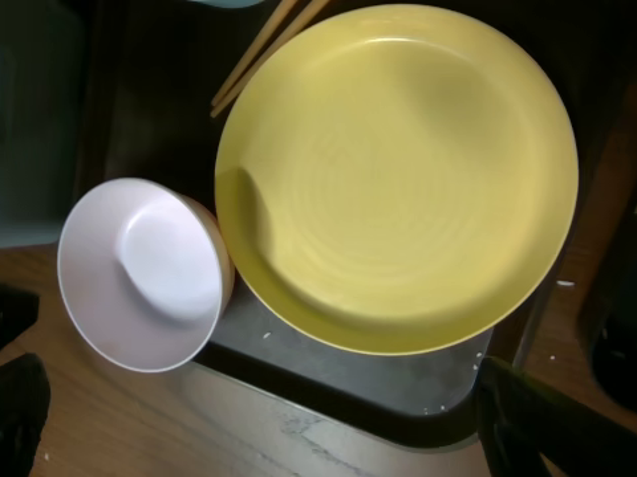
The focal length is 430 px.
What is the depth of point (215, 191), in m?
0.261
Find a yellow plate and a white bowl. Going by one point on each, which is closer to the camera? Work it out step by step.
Yellow plate: pixel (396, 172), depth ~ 24.3 cm
White bowl: pixel (145, 265), depth ~ 30.9 cm
Comparison: 24.3 < 30.9
Closer: yellow plate
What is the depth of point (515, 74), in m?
0.213
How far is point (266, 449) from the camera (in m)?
0.300
